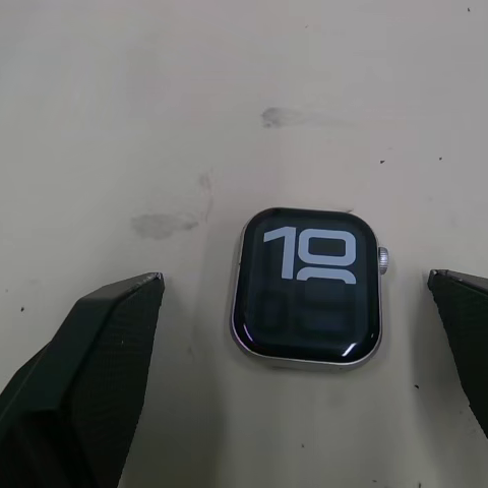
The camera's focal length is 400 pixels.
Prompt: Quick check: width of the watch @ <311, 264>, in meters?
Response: 0.035 meters

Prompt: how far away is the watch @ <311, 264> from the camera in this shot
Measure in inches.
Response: 3.9 inches

